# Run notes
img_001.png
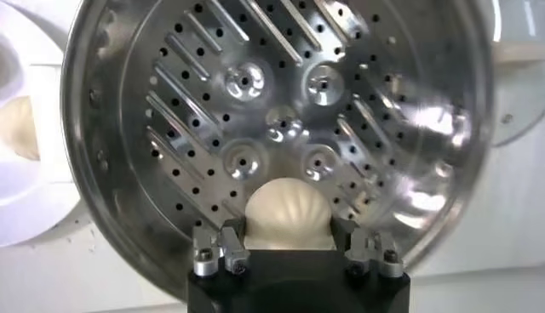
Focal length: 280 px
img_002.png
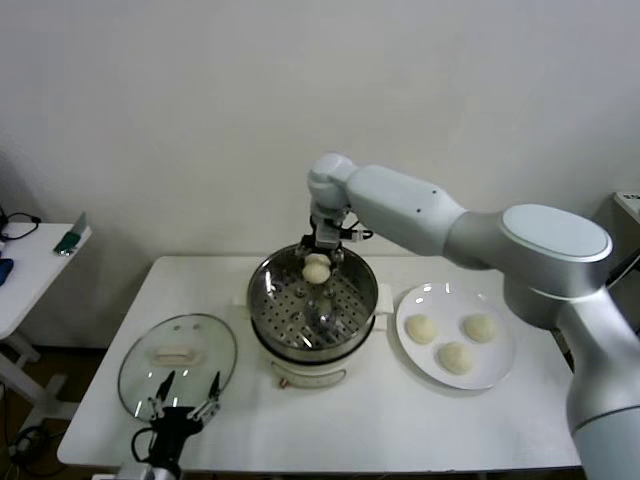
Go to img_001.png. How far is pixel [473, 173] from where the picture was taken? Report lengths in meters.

Close to 0.238 m.

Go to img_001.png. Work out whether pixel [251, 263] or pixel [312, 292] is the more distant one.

I think pixel [251, 263].

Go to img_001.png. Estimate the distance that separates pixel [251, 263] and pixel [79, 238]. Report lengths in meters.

Looks like 0.360 m.

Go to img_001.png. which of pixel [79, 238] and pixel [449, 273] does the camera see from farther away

My answer is pixel [449, 273].

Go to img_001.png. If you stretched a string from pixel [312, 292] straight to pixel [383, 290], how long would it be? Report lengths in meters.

I get 0.036 m.

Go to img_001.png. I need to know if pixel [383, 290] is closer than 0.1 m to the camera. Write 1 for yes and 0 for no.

0

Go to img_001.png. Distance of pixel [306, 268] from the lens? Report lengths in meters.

Somewhere near 0.146 m.

